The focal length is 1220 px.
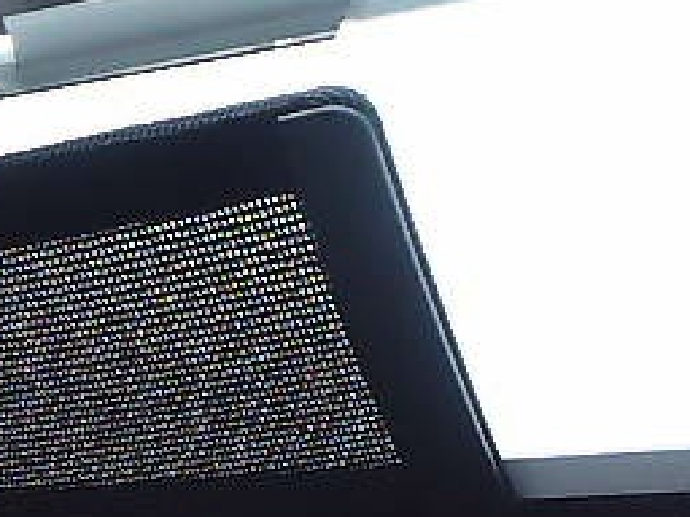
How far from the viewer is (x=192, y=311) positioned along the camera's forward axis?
47.7 cm

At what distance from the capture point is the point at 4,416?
527mm

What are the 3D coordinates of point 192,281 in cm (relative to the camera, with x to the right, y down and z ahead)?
(-5.8, 0.9, 46.5)

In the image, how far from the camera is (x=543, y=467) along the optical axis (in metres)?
0.59

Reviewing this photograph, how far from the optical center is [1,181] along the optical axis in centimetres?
42.6

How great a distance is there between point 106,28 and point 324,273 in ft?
2.71

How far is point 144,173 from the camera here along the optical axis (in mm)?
428

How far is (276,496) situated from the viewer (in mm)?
549

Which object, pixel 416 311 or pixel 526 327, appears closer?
pixel 416 311

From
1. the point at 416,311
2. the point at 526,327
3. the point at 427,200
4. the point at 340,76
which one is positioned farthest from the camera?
the point at 340,76

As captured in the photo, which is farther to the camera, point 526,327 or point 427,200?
point 427,200

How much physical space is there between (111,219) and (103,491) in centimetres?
16.7

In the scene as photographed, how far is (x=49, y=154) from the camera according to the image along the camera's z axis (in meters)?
0.42

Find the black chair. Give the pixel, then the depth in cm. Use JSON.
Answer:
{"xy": [22, 337], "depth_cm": 48.9}

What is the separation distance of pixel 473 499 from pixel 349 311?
0.395ft

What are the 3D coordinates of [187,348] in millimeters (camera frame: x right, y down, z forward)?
(-63, 36, 492)

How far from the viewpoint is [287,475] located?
540mm

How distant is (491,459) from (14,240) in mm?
223
